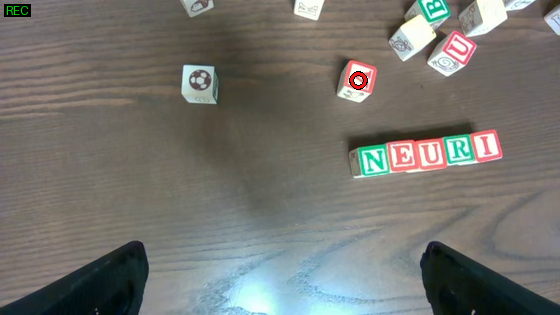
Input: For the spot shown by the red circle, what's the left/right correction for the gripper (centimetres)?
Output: The side-to-side move that centers the gripper on the spot shown by the red circle is 7.8 cm right.
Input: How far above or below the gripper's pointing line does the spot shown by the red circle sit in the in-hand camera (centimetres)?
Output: For the arm to point straight at the spot shown by the red circle, its up/down shift in the gripper's own frame is 1.5 cm up.
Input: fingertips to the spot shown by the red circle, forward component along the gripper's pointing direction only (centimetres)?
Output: The fingertips would come level with the spot shown by the red circle after a forward move of 22.3 cm.
